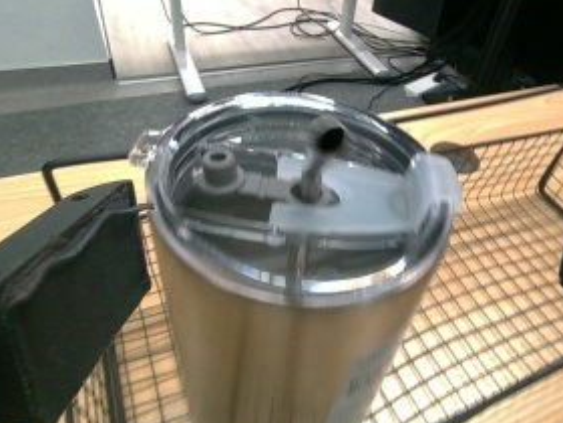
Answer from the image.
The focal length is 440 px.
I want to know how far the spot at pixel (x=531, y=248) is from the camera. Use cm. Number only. 31.9
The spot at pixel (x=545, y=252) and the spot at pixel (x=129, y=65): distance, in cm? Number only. 163.1
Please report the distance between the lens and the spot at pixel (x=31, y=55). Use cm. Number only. 148.7
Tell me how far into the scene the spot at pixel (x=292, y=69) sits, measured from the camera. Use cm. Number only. 167.3
